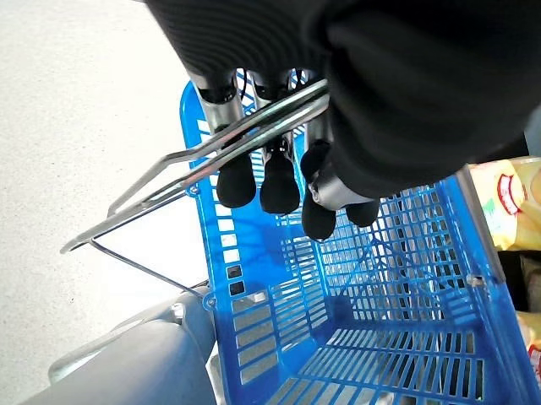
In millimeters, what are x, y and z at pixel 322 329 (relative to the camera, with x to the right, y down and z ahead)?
(72, 175, 414)

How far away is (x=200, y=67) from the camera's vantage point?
0.287ft

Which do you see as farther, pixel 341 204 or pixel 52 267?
pixel 52 267

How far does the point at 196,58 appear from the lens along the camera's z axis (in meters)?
0.082

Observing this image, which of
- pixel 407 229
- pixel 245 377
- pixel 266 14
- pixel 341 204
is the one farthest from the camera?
pixel 407 229

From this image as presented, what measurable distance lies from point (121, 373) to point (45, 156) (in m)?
0.970

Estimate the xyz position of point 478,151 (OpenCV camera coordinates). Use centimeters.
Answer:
(4.8, -1.6, 6.3)

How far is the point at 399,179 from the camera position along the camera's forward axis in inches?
3.01

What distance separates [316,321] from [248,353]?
0.528 feet

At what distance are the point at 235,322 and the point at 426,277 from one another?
0.268 m

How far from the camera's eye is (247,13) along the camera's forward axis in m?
0.062

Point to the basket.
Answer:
(371, 337)

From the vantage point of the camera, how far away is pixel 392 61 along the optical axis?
5.1cm

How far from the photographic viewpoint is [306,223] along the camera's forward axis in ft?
0.447

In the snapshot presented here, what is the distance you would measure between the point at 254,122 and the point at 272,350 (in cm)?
28.1

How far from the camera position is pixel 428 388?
259 millimetres

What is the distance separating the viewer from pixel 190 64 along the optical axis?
8.6 centimetres

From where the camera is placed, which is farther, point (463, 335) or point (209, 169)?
point (463, 335)
